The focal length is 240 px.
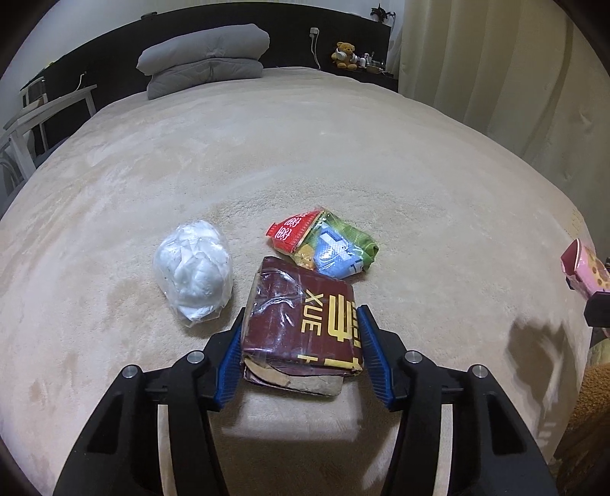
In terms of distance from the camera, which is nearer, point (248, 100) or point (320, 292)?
point (320, 292)

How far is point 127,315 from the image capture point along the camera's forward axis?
11.4 centimetres

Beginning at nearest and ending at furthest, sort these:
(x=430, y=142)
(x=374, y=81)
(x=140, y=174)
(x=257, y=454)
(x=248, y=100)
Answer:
(x=257, y=454) → (x=140, y=174) → (x=430, y=142) → (x=248, y=100) → (x=374, y=81)

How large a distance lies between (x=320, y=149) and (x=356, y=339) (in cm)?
23.7

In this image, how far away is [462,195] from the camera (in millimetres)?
235

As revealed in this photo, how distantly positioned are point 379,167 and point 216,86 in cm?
87.7

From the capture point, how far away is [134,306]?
119mm

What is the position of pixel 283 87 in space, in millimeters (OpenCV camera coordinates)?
(-75, -549, 633)

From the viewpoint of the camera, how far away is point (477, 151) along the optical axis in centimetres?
38.9

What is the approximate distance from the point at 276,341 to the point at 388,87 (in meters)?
2.10

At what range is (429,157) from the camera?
0.30 metres

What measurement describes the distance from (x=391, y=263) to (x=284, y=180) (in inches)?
4.91

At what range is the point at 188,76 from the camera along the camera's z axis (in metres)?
0.79

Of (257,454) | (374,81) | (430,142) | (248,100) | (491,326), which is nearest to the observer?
(257,454)

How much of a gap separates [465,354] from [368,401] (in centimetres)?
6.8

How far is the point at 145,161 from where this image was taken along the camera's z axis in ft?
0.79

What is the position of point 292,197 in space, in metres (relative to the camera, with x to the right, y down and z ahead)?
(-0.012, -0.050, 0.198)

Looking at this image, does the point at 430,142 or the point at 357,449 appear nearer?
the point at 357,449

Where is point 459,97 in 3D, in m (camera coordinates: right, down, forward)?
(1.038, -1.064, 1.074)

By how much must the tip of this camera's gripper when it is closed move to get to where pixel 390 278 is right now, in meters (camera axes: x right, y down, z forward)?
(0.057, -0.019, 0.019)

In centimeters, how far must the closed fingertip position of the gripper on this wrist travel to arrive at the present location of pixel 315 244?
4.5

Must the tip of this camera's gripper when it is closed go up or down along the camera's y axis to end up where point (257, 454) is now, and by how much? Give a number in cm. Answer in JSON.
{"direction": "down", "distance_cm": 5.8}

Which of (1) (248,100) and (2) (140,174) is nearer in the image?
(2) (140,174)

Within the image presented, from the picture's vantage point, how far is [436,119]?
516 millimetres

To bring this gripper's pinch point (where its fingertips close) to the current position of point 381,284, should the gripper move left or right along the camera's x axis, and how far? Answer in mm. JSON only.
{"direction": "right", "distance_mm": 48}

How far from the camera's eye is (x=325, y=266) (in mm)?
139

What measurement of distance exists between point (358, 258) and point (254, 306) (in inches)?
2.85
